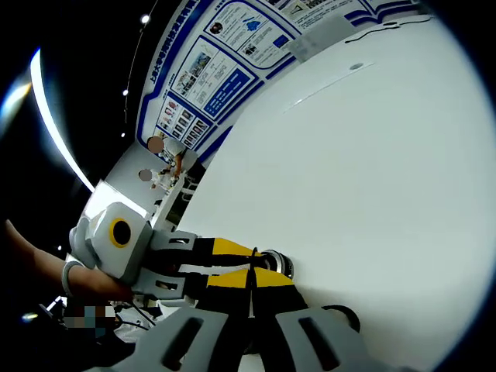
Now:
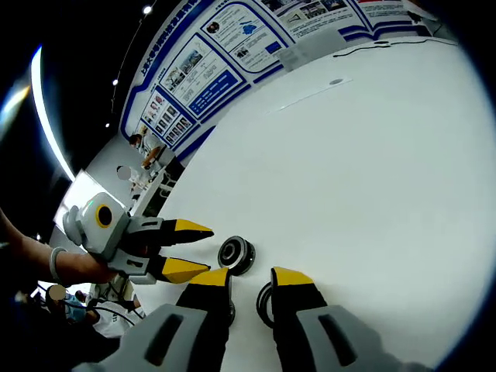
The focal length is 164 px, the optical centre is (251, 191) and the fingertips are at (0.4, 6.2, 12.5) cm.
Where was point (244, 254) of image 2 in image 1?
[283, 270]
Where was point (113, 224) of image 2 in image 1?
[132, 242]
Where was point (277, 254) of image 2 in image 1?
[311, 265]
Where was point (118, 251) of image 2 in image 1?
[142, 271]
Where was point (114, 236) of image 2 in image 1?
[135, 255]
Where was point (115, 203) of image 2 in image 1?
[134, 214]
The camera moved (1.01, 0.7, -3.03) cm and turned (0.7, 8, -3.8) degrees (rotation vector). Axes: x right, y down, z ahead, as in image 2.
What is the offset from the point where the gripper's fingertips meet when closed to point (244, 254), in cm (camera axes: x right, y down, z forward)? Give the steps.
In image 1: (283, 270)
Lens distortion: too large to triangulate
Depth by eye ≈ 16.0 cm
Right of the camera ≈ -0.6 cm
Down from the camera ≈ 6.5 cm
From the fingertips = (right, down, depth) - fingertips = (-0.6, 6.5, 16.0) - (0.4, 6.2, 12.5) = (-1.0, 0.3, 3.5) cm
Would closing now pinch that exact spot? no
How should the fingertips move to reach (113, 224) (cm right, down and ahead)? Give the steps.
In image 1: (132, 242)
Lens distortion: too large to triangulate
Depth by eye ≈ 14.4 cm
Right of the camera ≈ -16.6 cm
Down from the camera ≈ 4.0 cm
From the fingertips = (right, down, depth) - fingertips = (-16.6, 4.0, 14.4) - (0.4, 6.2, 12.5) = (-17.0, -2.2, 1.9) cm
Would closing now pinch that exact spot? no
